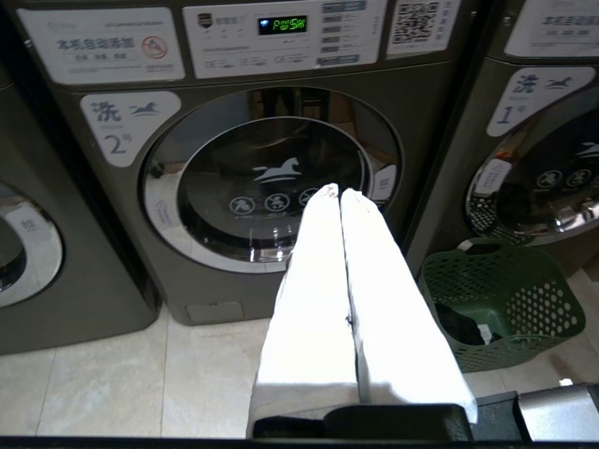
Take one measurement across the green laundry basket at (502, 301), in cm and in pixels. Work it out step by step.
Physical span ≈ 37.9 cm
Edge pixels: (471, 239), (532, 358)
Span in the image = sqrt((532 - 471)^2 + (358 - 239)^2) = 134 px
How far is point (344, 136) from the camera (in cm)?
77.6
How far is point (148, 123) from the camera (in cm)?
66.6
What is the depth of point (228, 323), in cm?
128.3
